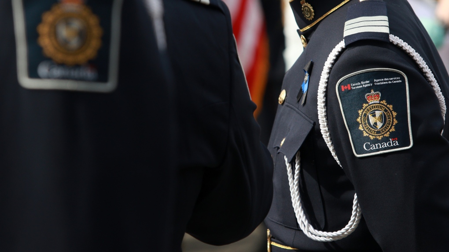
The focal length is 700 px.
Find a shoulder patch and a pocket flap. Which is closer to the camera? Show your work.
Shoulder patch: at (376, 110), depth ≈ 86.7 cm
Pocket flap: at (291, 131), depth ≈ 100.7 cm
Depths: 86.7 < 100.7
Answer: shoulder patch
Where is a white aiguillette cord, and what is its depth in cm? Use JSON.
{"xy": [329, 143], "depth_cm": 93.0}
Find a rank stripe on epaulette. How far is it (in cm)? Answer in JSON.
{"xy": [366, 25], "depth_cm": 90.1}
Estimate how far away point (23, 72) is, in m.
0.66
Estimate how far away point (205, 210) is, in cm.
81.4
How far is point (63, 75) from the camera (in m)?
0.65
